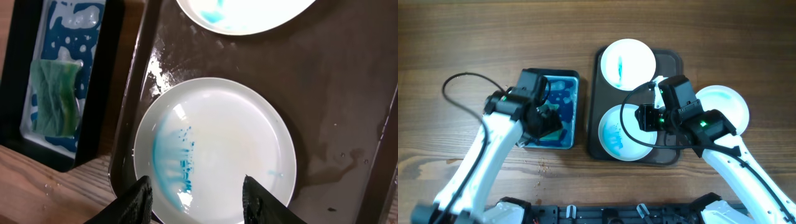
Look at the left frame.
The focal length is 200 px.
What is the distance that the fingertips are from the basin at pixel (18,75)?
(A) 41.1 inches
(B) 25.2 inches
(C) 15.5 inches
C
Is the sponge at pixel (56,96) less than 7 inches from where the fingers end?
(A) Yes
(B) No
B
